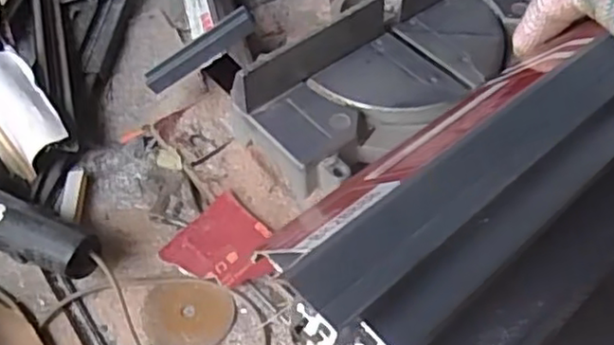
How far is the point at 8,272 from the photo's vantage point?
799mm

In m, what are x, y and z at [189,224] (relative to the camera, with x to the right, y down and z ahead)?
(-0.143, 0.063, 0.818)

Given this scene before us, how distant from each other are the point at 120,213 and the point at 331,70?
323 millimetres

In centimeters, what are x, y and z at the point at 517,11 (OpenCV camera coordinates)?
(29.5, -22.4, 93.4)

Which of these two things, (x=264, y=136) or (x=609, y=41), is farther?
(x=264, y=136)

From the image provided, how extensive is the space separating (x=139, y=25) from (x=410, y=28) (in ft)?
1.439

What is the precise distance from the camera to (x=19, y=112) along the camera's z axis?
2.875 ft

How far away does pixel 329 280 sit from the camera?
0.486 feet

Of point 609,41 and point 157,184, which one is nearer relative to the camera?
point 609,41

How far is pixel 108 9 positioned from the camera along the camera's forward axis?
1059 millimetres

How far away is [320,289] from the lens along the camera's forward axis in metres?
0.146

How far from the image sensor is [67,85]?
3.095 feet

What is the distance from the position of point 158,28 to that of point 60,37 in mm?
149

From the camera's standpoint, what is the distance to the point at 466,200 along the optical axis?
0.168m

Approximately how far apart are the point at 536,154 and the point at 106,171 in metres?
0.782

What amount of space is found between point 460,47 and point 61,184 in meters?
0.550

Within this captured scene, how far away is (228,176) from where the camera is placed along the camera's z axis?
0.849 m

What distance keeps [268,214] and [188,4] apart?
36.4cm

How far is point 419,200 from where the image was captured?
0.165 metres

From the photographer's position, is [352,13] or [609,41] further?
[352,13]

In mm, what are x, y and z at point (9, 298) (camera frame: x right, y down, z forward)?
(-345, 145, 772)
